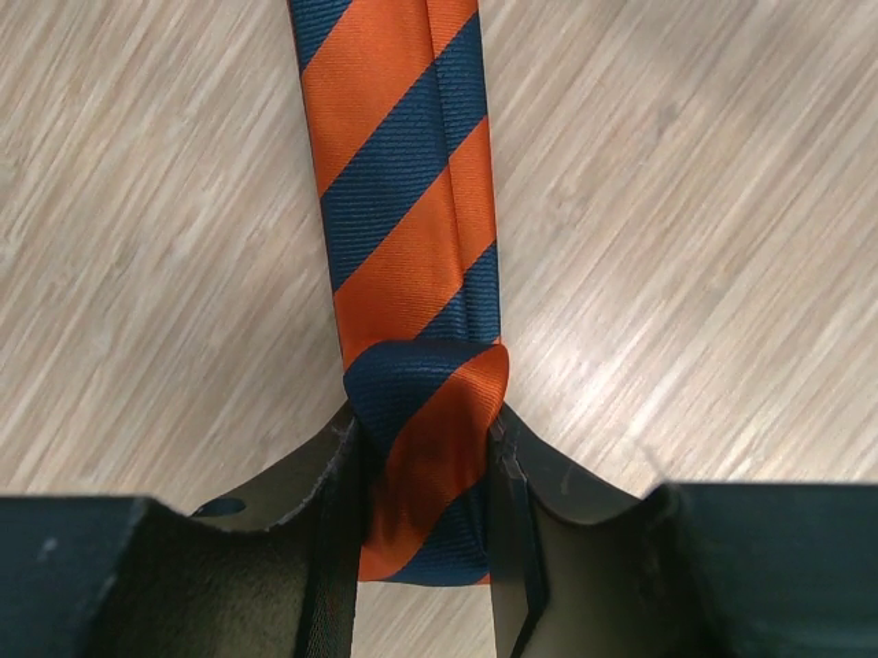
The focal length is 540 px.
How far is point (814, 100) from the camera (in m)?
0.140
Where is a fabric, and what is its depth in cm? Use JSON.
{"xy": [391, 67], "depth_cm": 13.1}
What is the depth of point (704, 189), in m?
0.144
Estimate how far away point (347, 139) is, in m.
0.134
